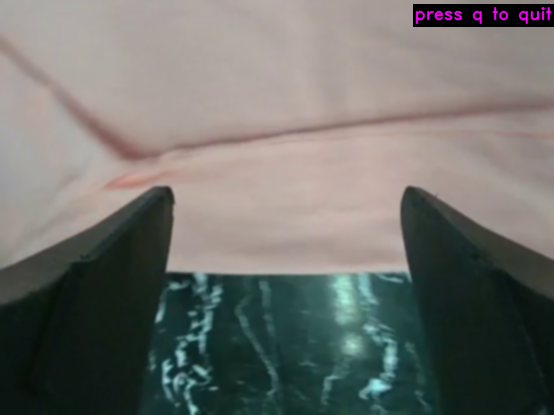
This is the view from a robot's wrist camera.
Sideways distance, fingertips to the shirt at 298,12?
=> 0.7 cm to the right
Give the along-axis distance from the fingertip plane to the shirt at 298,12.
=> 19.2 cm
